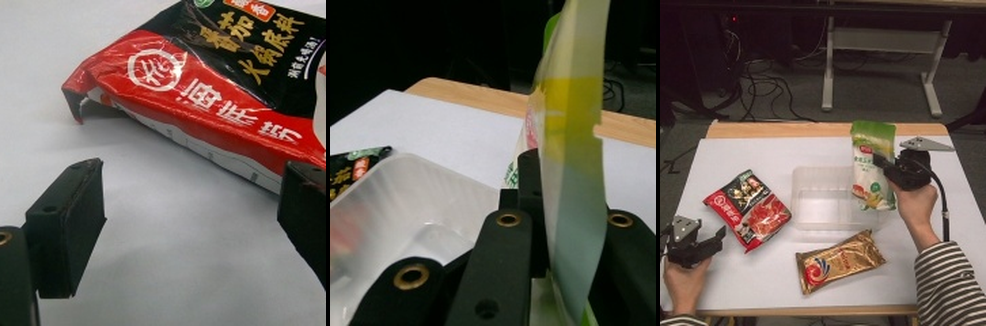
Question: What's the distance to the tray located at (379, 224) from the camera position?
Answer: Around 28.5 cm.

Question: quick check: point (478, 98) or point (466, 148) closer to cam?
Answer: Point (466, 148).

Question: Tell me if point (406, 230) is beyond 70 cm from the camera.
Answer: No.

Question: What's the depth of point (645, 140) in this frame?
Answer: Around 37.2 cm.

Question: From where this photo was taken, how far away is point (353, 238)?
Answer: Around 27.1 cm.

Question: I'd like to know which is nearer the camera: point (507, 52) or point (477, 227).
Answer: Point (477, 227).

